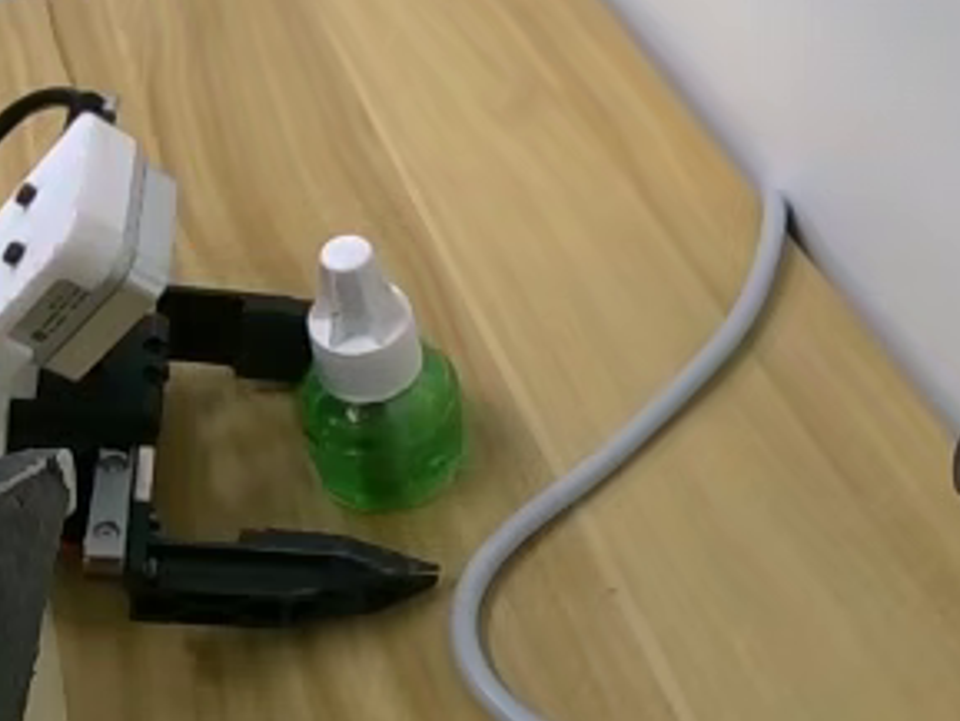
[request] Planning a pinch grasp on the white cap at (367, 350): how wide is it?
[reply] 2.9 centimetres
[request] I'd like the real length of the white cap at (367, 350), please.
(a) 9.1 centimetres (b) 4.4 centimetres (c) 2.1 centimetres
[reply] b
[request] What's the camera's distance to the white cap at (367, 350)?
(a) 20.5 centimetres (b) 34.0 centimetres
[reply] b
